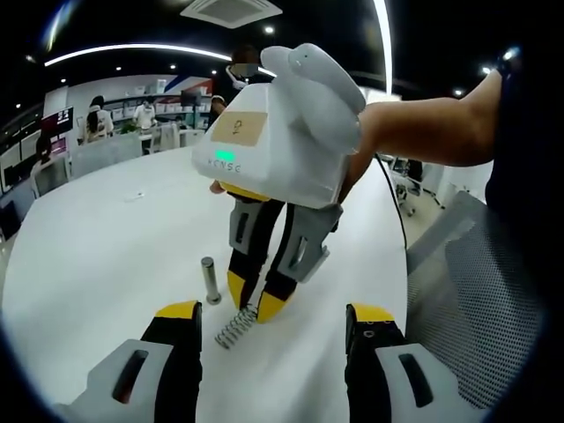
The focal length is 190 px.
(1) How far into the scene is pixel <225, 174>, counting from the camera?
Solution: Approximately 70 mm.
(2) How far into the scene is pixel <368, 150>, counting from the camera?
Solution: Approximately 132 mm.
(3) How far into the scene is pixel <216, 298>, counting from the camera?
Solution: Approximately 172 mm.
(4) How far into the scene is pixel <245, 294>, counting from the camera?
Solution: Approximately 160 mm.
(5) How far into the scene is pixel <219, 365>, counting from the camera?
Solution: Approximately 116 mm.
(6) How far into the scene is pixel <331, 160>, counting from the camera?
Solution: Approximately 78 mm.
